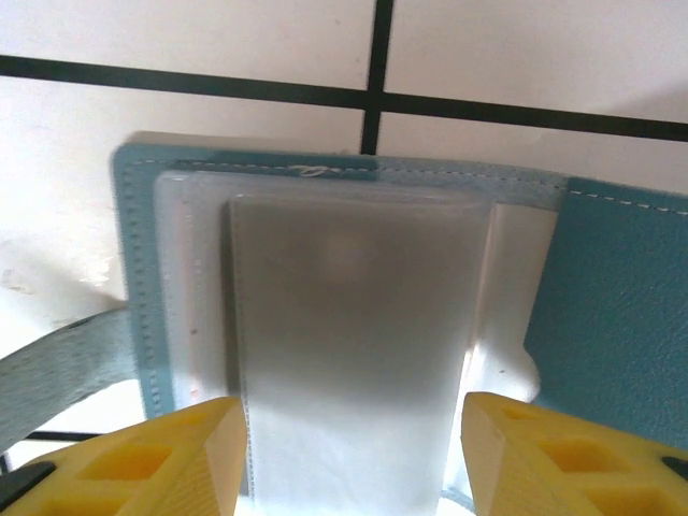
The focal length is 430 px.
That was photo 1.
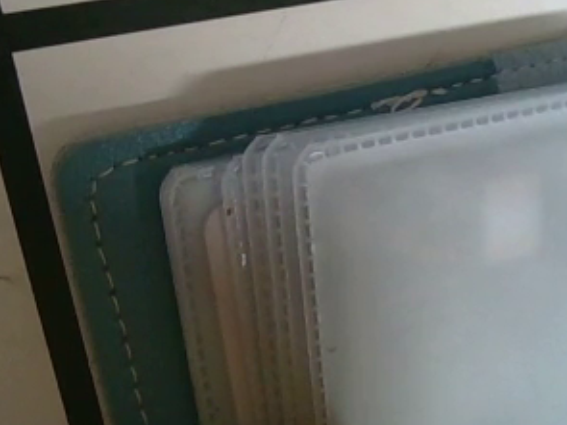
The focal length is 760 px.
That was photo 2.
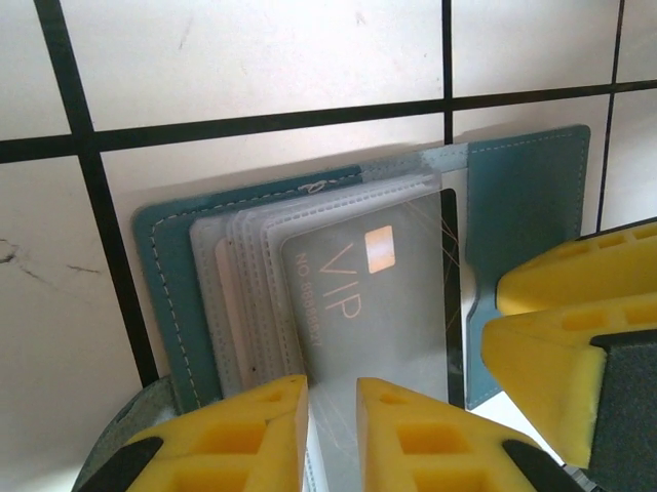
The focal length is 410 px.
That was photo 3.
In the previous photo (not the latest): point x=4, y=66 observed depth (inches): 3.2
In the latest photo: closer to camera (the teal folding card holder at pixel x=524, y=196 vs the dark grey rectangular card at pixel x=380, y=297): dark grey rectangular card
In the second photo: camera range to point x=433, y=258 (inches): 3.6
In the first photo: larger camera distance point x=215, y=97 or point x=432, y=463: point x=432, y=463
